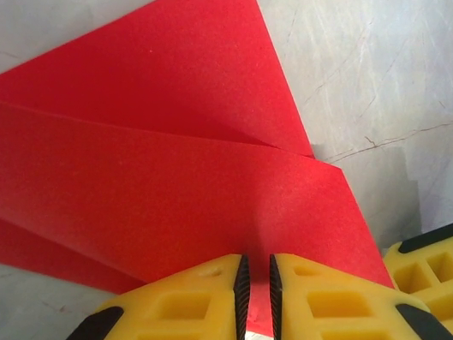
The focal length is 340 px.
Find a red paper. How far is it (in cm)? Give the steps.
Position in the image: (148, 150)
Edges: (17, 265), (302, 128)
Apparent size = √((302 − 17)² + (265 − 128)²) = 316 px
True size ≈ 6.8 cm
Depth = focal length × true size / apparent size = 340 × 6.8 / 316 = 7.3 cm
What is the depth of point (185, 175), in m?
0.074
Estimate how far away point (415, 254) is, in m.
0.121
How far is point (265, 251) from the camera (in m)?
0.091
